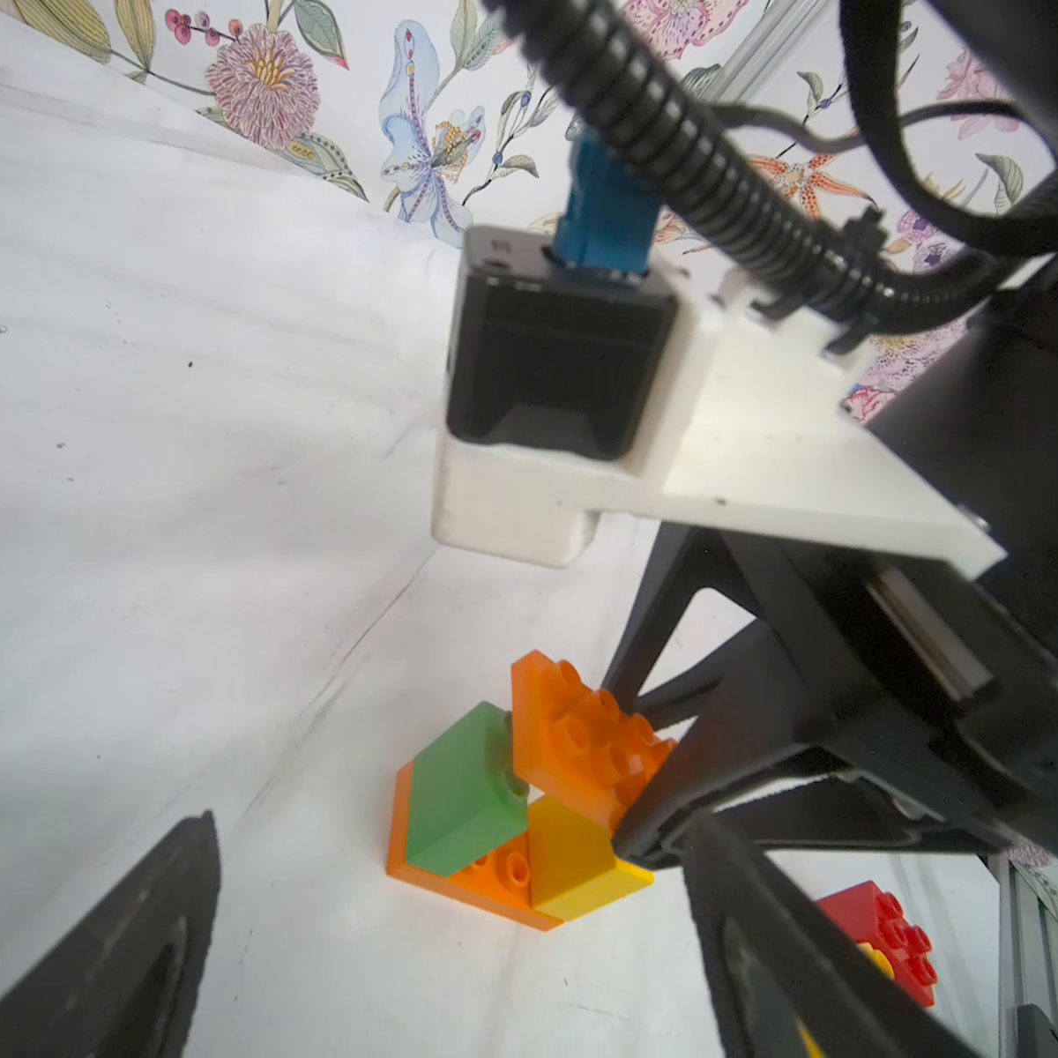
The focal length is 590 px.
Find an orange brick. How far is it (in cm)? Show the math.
Position in the image: (584, 751)
Edges: (535, 787), (605, 691)
Apparent size = √((605 − 535)² + (787 − 691)²) = 119 px
Actual size ≈ 3.1 cm
Distance from the camera = focal length × actual size ÷ apparent size = 590 × 3.1 ÷ 119 = 15.4 cm
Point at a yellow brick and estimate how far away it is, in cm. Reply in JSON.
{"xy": [578, 872], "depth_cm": 17.1}
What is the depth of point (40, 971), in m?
0.064
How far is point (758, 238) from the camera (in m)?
0.079
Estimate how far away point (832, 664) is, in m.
0.094
